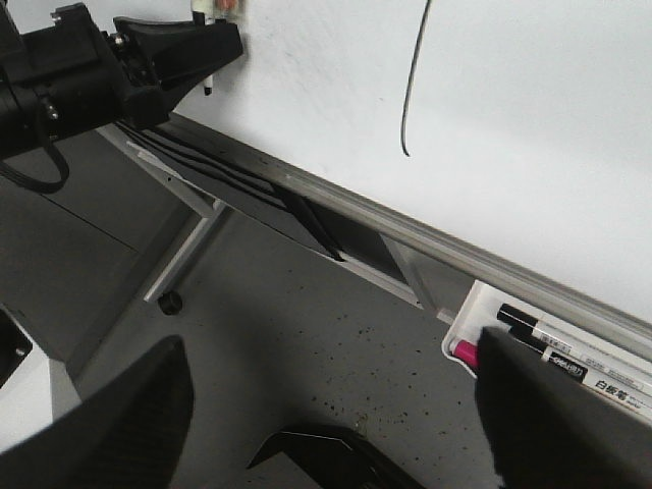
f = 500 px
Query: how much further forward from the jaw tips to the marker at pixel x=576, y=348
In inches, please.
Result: 9.4 inches
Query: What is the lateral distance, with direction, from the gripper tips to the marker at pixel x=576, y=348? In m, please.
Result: Right: 0.196 metres
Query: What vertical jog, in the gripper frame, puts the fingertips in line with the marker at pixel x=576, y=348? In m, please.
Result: Down: 0.153 metres
